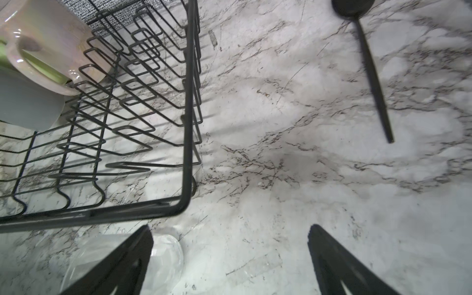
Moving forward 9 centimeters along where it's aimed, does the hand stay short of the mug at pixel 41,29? Yes.
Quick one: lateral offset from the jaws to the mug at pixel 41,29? With respect to the gripper tips, the lateral displacement of the mug at pixel 41,29 is 24.4 centimeters to the left.
